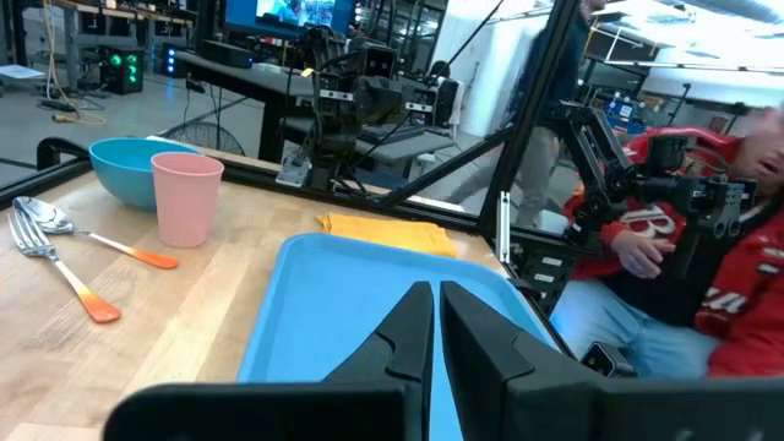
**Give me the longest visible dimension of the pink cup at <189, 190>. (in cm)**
12.3 cm

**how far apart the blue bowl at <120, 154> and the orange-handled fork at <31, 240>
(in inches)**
7.9 in

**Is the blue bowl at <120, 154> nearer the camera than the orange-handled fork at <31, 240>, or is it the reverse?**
the orange-handled fork

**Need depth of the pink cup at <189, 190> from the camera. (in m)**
0.476 m

